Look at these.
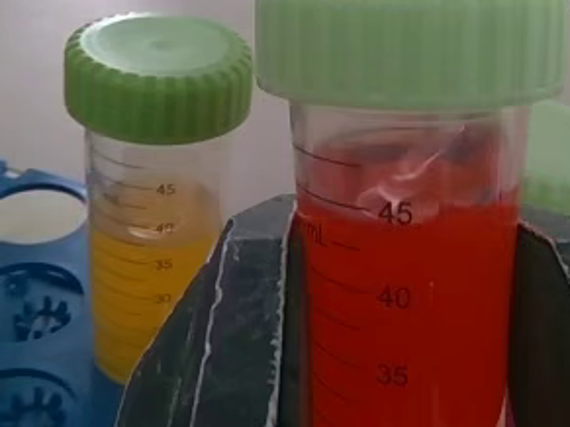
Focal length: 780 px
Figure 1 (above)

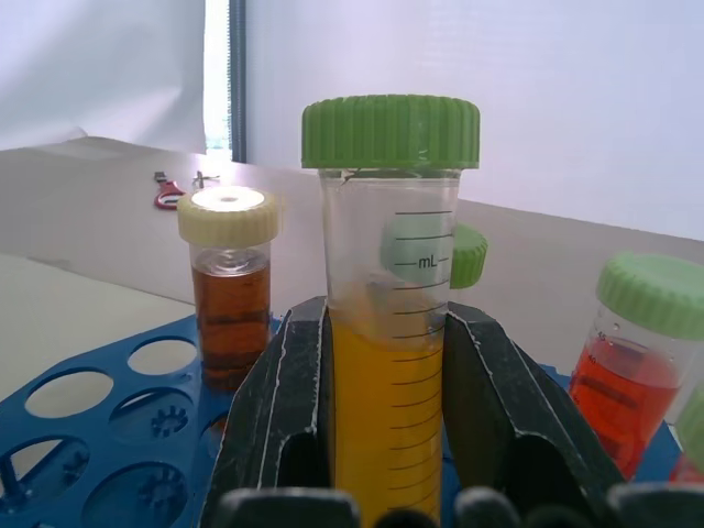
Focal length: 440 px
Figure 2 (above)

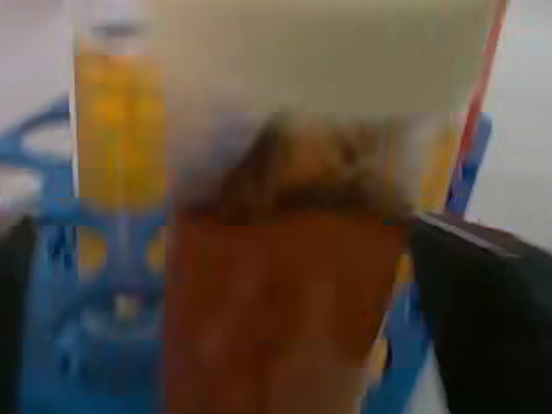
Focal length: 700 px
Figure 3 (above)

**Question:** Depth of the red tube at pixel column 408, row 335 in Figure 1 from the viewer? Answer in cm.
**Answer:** 8.4 centimeters

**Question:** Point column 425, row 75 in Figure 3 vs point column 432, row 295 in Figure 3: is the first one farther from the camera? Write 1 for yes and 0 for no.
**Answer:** 0

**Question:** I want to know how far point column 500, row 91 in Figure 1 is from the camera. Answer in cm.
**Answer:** 7.2 centimeters

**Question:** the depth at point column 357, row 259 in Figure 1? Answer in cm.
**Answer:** 8.3 centimeters

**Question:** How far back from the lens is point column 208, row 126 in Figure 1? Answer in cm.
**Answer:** 14.0 centimeters

